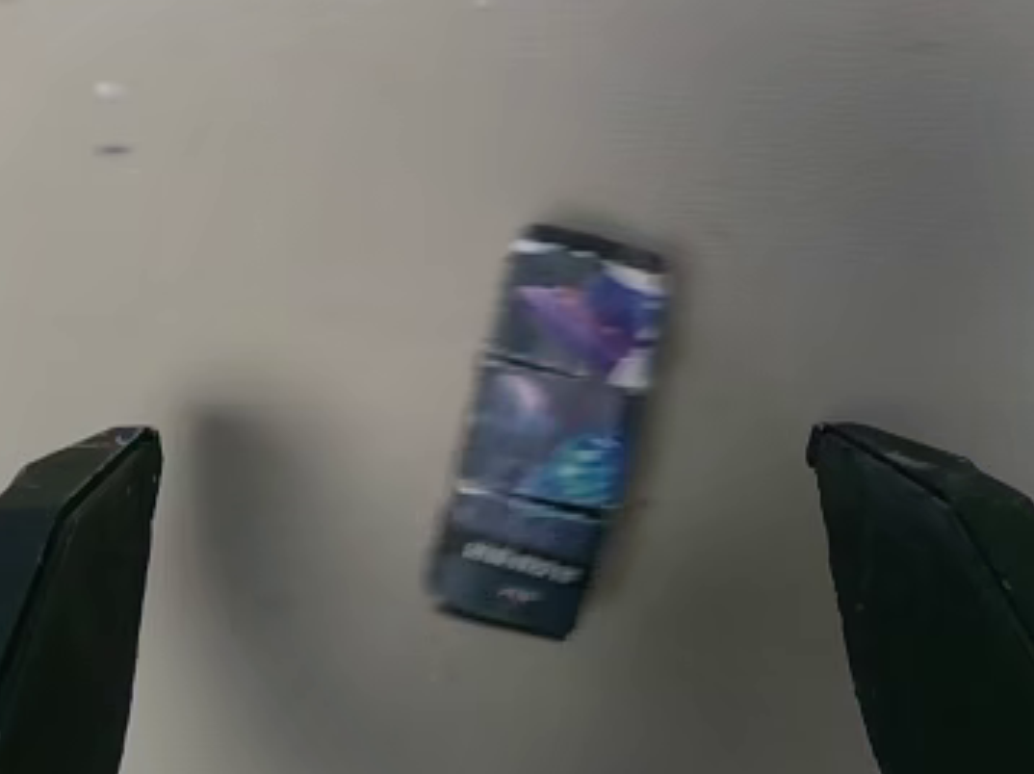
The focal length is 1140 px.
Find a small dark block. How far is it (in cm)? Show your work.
Position in the image: (553, 434)
Opposite edges: (506, 627), (603, 234)
Size in pixels = sqrt((603 - 506)^2 + (627 - 234)^2) = 405 px
Actual size ≈ 4.2 cm
Depth = focal length * actual size / size in pixels = 1140 * 4.2 / 405 = 11.8 cm
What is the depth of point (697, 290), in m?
0.126
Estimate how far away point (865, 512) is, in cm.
10.9
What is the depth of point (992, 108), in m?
0.122
